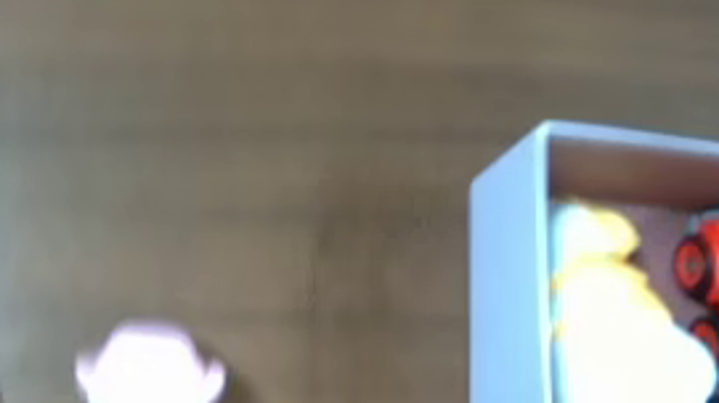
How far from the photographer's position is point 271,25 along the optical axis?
48.0cm

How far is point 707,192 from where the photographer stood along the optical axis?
465 millimetres

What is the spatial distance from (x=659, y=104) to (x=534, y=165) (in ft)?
0.552

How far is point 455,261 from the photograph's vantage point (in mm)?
464

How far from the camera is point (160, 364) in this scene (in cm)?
36.7

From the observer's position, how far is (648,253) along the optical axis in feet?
1.602

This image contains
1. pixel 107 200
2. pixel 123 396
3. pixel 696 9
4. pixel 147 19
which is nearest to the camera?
pixel 123 396

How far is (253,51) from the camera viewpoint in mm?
473

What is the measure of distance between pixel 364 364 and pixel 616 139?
0.162 m

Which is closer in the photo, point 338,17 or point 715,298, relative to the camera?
point 715,298

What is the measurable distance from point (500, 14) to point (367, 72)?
9.3cm

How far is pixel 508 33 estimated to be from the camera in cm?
51.3

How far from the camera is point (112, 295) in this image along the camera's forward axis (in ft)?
1.375

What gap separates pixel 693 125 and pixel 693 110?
0.010 metres

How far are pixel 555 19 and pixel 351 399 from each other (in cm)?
25.5

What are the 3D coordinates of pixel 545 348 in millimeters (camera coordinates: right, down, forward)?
(74, 59, 364)

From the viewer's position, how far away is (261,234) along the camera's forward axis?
1.458ft

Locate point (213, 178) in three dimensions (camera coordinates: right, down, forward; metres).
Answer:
(-0.077, -0.012, 0.447)

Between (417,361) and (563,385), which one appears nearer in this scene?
(563,385)

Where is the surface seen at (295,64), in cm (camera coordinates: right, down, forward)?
(-3.6, -7.7, 47.6)

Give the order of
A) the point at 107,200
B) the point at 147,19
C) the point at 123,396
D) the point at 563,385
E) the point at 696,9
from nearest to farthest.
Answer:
the point at 123,396
the point at 563,385
the point at 107,200
the point at 147,19
the point at 696,9
